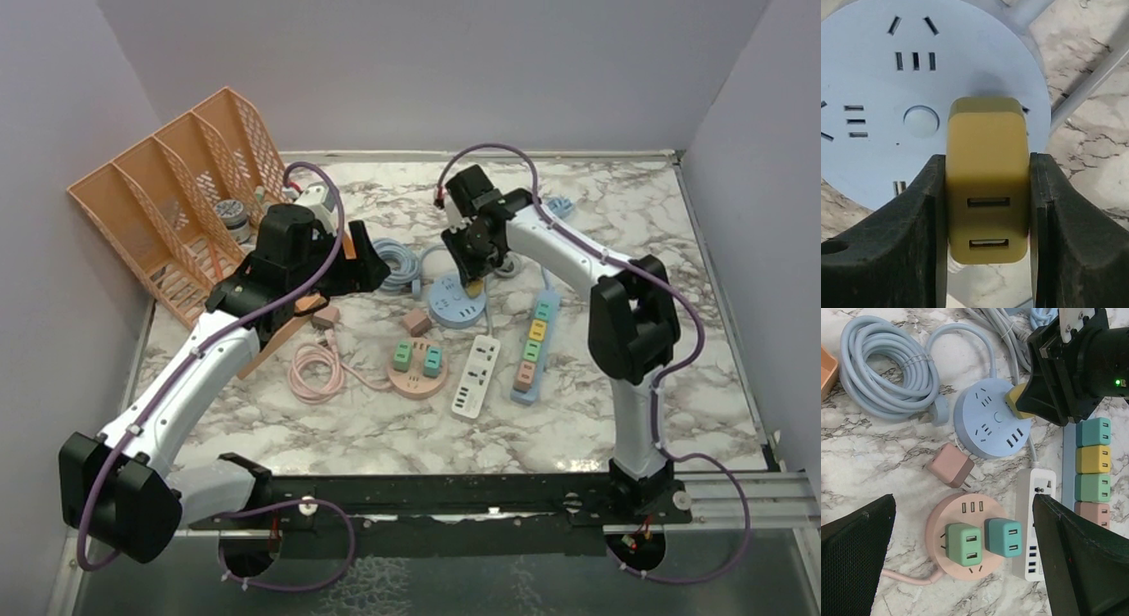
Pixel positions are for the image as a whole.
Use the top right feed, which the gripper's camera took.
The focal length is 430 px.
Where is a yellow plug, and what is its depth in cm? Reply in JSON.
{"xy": [988, 133], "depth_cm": 13.9}
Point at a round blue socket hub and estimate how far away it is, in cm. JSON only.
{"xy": [858, 91], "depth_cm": 16.4}
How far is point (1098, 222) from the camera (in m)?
0.086
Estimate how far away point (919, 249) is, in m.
0.075
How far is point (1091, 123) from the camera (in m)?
0.214
